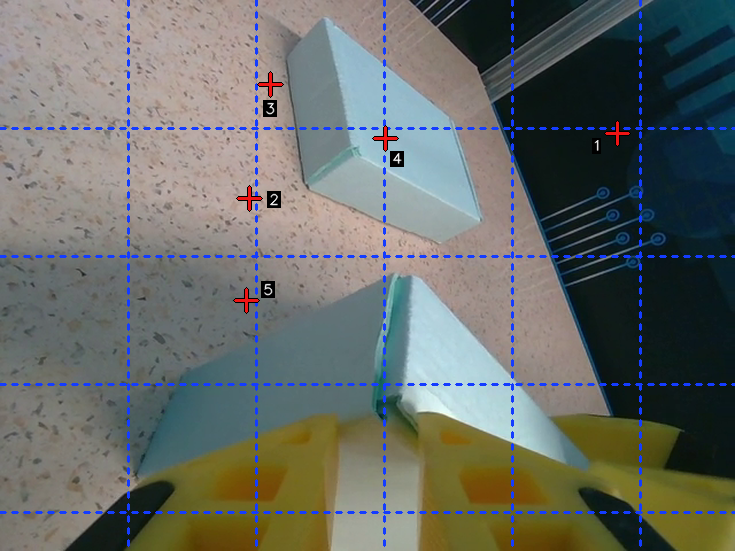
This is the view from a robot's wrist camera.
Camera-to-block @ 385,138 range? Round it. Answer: 0.28 metres.
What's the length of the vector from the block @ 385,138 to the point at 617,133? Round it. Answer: 0.53 metres.
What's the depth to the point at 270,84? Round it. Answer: 0.28 metres.
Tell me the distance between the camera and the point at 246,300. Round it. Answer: 0.20 metres.
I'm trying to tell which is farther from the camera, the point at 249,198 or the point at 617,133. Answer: The point at 617,133.
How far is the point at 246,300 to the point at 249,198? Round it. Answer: 0.06 metres.
